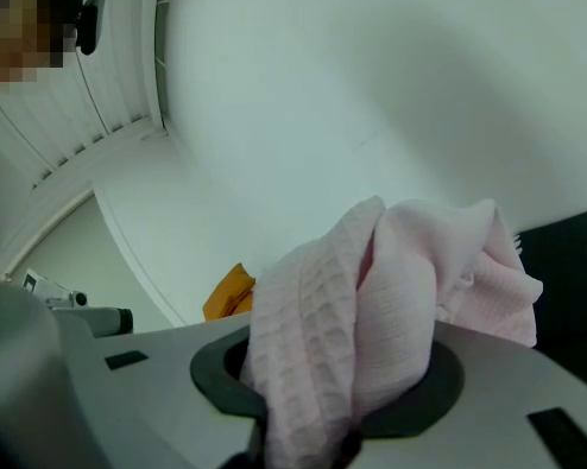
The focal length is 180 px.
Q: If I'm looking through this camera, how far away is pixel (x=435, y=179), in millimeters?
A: 315 mm
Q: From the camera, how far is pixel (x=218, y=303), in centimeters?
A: 132.4 cm
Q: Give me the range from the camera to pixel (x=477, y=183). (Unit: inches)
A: 9.6 in
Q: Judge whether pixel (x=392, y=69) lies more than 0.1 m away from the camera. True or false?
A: true
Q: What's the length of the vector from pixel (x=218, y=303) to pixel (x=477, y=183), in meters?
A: 1.573 m
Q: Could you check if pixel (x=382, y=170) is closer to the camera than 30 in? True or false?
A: true
